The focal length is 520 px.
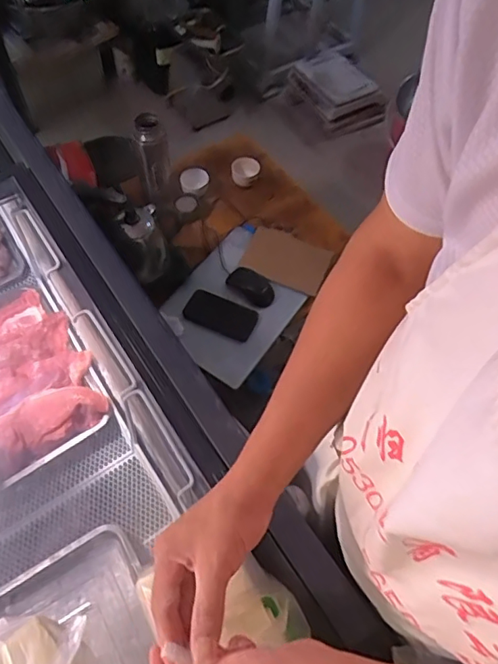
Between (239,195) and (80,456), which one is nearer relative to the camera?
(80,456)

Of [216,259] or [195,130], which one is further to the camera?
[195,130]

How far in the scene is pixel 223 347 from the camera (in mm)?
1101

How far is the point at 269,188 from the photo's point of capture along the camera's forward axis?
144.4 centimetres

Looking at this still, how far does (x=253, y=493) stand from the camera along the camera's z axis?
0.453m

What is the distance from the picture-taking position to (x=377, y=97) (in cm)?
247.0

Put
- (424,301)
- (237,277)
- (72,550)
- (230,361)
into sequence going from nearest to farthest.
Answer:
(424,301)
(72,550)
(230,361)
(237,277)

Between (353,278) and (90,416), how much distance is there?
695 millimetres

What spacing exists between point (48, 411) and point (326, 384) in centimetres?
69.7

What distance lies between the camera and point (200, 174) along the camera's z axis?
4.603 ft

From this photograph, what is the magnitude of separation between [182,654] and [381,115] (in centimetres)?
253.1

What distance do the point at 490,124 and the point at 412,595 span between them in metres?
0.297

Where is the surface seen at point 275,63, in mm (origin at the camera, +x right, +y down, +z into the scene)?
(130, -1343, 2569)

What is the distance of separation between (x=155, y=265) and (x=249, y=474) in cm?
80.0

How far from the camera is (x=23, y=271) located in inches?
48.05

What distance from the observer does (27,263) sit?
1.281 m

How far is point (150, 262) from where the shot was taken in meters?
1.164

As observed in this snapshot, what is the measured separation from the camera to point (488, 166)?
0.244 metres

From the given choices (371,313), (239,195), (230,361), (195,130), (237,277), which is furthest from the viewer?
(195,130)

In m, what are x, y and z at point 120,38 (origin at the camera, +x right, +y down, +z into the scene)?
(-0.600, -1.368, 2.359)

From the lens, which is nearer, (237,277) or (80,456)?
(80,456)

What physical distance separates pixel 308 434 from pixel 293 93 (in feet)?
8.248

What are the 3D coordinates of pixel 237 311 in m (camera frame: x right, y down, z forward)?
(-0.027, -0.047, 1.175)
